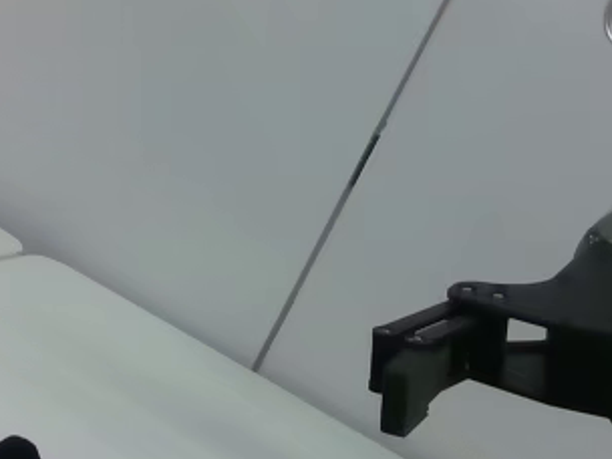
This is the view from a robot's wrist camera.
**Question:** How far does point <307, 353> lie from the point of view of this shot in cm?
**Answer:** 92.4

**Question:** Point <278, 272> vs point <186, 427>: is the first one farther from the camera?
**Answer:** Yes.

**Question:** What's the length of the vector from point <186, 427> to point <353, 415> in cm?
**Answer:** 20.2

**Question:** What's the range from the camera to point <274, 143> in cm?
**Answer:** 91.2

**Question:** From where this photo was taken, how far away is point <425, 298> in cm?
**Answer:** 90.0

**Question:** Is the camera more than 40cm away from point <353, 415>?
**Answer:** Yes.

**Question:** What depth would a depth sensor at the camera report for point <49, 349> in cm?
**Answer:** 75.9

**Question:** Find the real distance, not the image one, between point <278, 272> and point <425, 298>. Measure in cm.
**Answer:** 10.9

